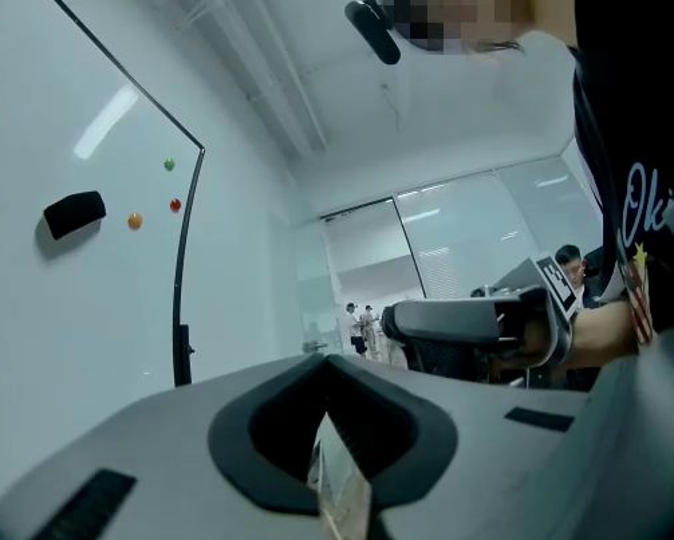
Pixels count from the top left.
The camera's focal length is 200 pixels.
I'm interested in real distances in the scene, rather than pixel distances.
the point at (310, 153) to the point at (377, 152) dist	2.9 ft
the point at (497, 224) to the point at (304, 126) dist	8.5 ft
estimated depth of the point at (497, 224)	6.0 ft
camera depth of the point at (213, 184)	3.4 ft
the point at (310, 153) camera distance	7.8 ft
